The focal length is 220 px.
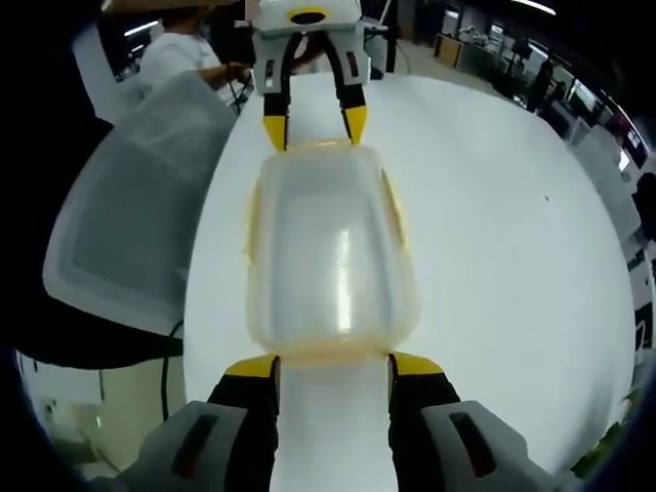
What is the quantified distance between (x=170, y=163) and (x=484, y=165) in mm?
504

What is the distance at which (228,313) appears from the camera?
0.202 m

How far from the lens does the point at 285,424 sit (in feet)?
0.501

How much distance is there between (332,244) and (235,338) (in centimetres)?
13.5

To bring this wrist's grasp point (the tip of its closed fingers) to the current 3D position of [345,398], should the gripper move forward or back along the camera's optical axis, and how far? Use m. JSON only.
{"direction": "forward", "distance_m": 0.036}

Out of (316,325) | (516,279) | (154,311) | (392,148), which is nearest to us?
(316,325)

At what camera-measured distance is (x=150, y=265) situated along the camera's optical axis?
0.637 feet

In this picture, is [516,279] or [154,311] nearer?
[154,311]

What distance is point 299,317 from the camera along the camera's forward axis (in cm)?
14.9

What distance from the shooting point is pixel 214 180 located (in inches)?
10.96

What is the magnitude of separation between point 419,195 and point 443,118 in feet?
0.830

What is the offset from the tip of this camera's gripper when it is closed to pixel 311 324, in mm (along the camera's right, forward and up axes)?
(-25, 18, 5)

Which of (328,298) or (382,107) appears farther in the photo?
(382,107)

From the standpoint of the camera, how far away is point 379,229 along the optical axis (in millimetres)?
185

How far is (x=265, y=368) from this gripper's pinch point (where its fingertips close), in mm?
58

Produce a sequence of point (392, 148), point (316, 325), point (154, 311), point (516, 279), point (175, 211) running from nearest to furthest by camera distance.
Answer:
point (316, 325), point (154, 311), point (516, 279), point (175, 211), point (392, 148)

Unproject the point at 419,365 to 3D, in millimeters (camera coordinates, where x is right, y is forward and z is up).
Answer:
(42, 86, -53)

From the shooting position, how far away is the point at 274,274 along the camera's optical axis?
16.9 centimetres

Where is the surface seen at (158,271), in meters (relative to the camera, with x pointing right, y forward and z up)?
(-0.212, 0.205, -0.023)

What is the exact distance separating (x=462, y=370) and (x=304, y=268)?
0.606 ft

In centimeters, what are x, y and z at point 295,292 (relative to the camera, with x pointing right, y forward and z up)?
(-2.6, 16.0, -3.0)

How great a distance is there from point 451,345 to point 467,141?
0.353 metres

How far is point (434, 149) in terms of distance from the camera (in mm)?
291

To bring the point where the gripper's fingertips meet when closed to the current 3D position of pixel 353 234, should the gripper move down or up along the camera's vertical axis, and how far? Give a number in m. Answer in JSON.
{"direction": "up", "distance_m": 0.071}

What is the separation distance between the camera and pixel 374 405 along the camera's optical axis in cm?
15.9

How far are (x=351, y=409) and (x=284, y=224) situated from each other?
18.0 cm

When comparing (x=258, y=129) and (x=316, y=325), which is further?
(x=258, y=129)
